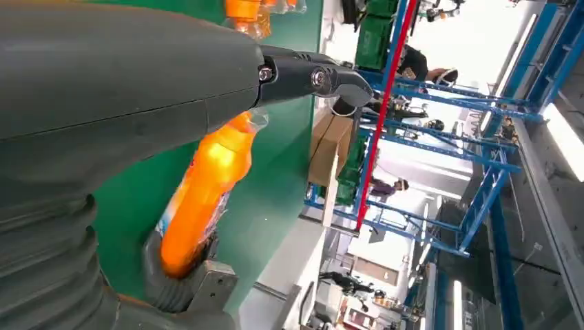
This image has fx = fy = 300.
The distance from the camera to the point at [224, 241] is 27.6 inches.
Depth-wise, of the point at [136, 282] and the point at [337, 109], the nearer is the point at [136, 282].
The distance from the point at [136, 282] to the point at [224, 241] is 10.0 inches.
